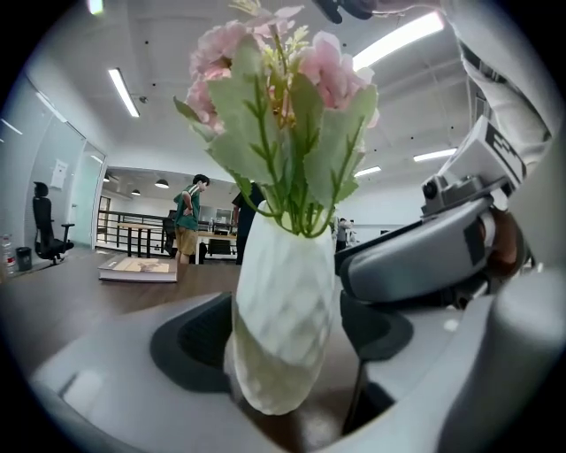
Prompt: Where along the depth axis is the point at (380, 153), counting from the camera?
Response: 289.3 cm.

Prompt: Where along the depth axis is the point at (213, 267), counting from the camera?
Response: 49.6 cm.

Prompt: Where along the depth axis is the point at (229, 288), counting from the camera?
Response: 34.1 cm.

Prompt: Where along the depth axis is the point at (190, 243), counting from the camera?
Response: 161.4 cm.

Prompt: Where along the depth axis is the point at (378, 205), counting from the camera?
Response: 411.4 cm.

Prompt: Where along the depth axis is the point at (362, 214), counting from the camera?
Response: 459.7 cm.

